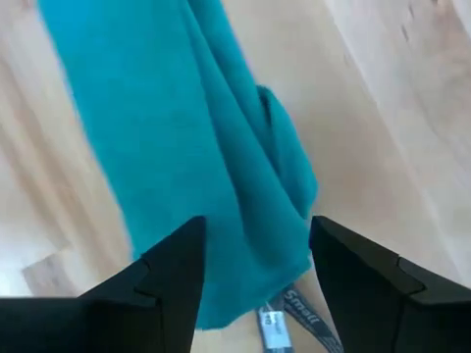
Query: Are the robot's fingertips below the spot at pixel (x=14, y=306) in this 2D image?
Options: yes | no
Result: no
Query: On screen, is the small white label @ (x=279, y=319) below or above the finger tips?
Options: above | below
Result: below
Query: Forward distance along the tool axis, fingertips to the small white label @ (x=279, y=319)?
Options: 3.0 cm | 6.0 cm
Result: 3.0 cm
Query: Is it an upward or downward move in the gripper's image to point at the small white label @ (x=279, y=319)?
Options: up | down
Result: down
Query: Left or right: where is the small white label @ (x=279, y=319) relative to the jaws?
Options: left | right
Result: right
